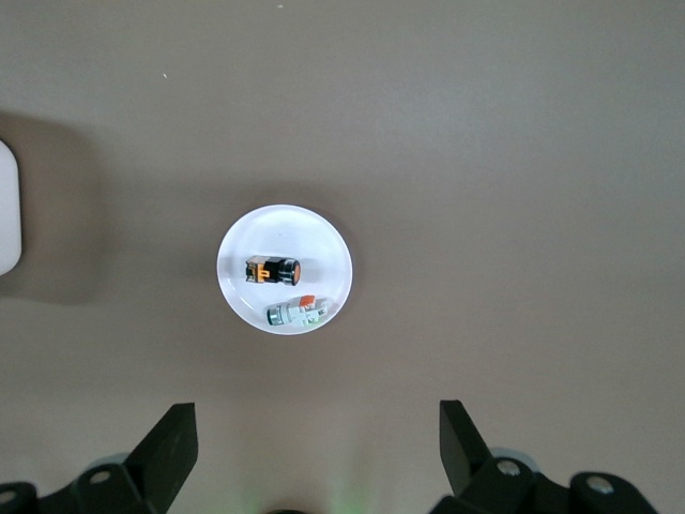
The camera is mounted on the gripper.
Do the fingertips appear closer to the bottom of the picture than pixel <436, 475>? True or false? False.
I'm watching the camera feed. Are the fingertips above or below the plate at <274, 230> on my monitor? Below.
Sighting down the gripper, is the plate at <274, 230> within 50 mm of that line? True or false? False.
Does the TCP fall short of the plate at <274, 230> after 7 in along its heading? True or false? True.
